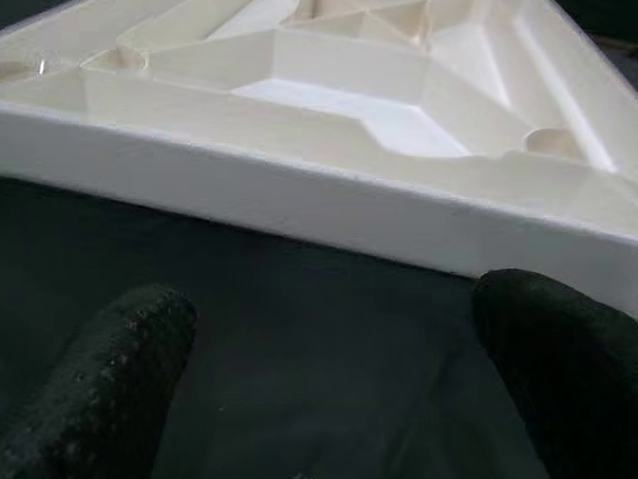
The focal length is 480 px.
Prompt: Q: distance between the spot at pixel (411, 470) and the spot at pixel (409, 266)?
[A] 4.8 cm [B] 8.1 cm
Response: [B] 8.1 cm

Prompt: Q: distance between the spot at pixel (113, 394) and the spot at pixel (319, 340)?
[A] 3.3 cm [B] 9.3 cm [C] 5.5 cm [D] 1.9 cm
Response: [B] 9.3 cm

Prompt: Q: distance between the spot at pixel (6, 80) and the spot at pixel (600, 331)?
[A] 12.8 cm [B] 20.7 cm [C] 7.9 cm
Response: [B] 20.7 cm

Prompt: Find the distance between the spot at pixel (411, 470) and the camera.
[A] 7.2 cm [B] 4.3 cm [C] 20.7 cm [D] 12.2 cm
Response: [D] 12.2 cm

